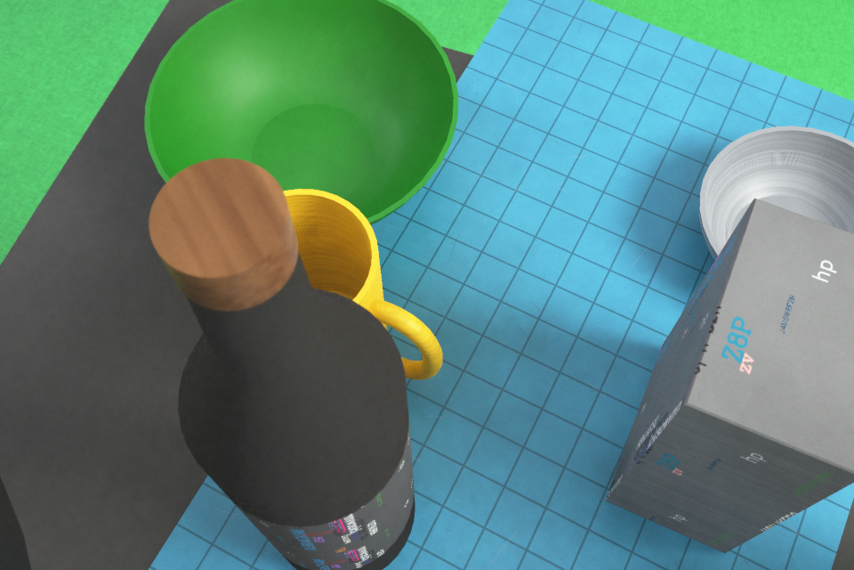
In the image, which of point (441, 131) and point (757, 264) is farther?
point (441, 131)

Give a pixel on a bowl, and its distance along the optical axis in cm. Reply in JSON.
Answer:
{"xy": [309, 98], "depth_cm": 57.2}

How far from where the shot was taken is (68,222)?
0.540 m

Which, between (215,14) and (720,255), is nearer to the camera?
(720,255)

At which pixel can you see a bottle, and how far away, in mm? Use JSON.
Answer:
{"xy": [285, 377], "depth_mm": 242}

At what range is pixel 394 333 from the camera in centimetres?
50.6

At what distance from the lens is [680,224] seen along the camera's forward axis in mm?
536

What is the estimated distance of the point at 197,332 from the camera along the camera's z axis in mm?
508

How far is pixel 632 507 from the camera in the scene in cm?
45.3

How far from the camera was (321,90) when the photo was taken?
574 mm

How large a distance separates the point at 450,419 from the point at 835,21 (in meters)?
1.327

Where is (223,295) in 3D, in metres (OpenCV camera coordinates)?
(-0.044, 0.002, 0.194)

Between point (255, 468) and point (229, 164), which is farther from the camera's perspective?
point (255, 468)

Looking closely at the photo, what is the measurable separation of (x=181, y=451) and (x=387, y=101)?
0.247 m

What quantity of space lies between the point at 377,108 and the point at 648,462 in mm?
290

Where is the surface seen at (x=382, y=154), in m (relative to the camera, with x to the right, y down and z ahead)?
(-0.028, -0.081, 0.553)

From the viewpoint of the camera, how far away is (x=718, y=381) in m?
0.322

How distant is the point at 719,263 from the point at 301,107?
297 mm

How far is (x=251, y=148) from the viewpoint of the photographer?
0.557 metres
